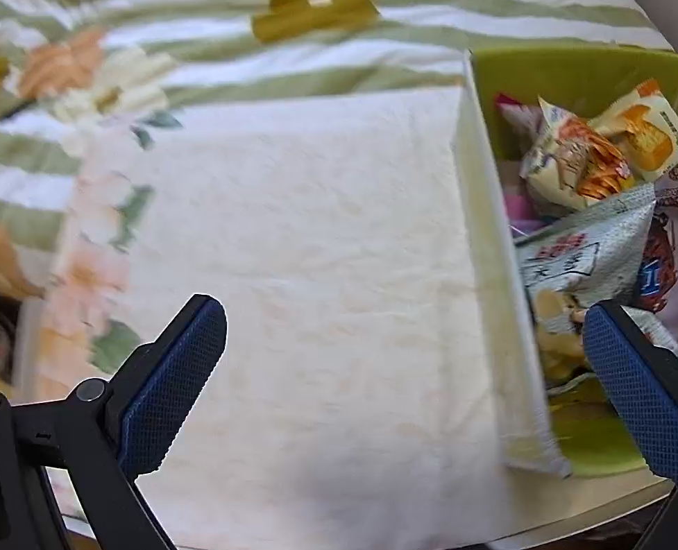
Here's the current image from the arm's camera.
Prompt: need distance the cream cloth located at x=303, y=277 to the spot at pixel x=481, y=37
(in cm) A rough figure will do.
Response: 64

Prompt: Which is at a greater distance from the camera, the cream cloth located at x=303, y=277 or the spot at pixel x=446, y=511?
Response: cream cloth located at x=303, y=277

Prompt: Tell me how far into the scene the spot at pixel x=536, y=293 sits, measured from the camera. (in cm) A rough figure will do.
Response: 20

Prompt: What's the depth to the spot at pixel x=502, y=238? (in cm) A rough figure will do.
Response: 23

Prompt: Say the depth of the spot at pixel x=175, y=256. (in cm) A rough figure will do.
Response: 36

Prompt: closer to camera: the spot at pixel x=249, y=1 or the spot at pixel x=577, y=67?
Response: spot at pixel x=577, y=67

Prompt: What's the camera's distance to the spot at pixel x=481, y=37? (in cm) A rough figure will do.
Response: 70

Prompt: Estimate how far the spot at pixel x=536, y=293 lies from the spot at pixel x=175, y=256 in the physical scene. (in cm) A rough figure will do.
Response: 30

